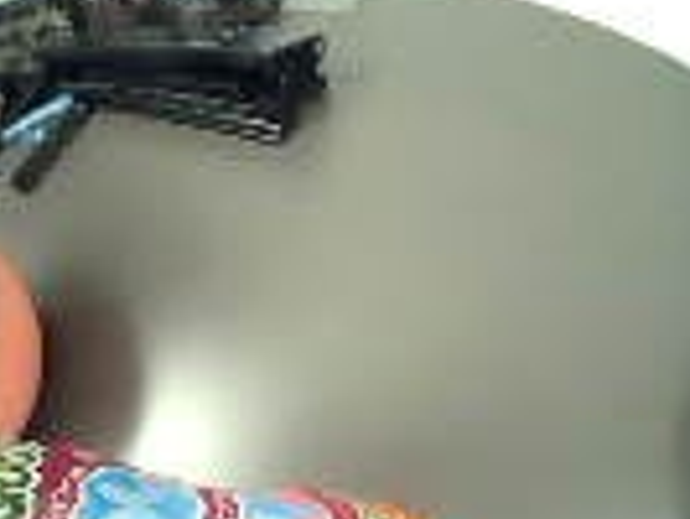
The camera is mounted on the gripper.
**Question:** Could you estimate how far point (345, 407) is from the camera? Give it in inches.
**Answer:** Looks like 6.2in.

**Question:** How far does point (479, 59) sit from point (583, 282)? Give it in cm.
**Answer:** I'd say 18.0cm.

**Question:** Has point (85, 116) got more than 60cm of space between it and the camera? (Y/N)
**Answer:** N.

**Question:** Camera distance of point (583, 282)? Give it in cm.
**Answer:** It's roughly 18.0cm from the lens.

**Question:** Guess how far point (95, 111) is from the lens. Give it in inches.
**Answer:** About 10.2in from the camera.

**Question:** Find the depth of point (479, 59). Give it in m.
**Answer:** It's about 0.268m away.

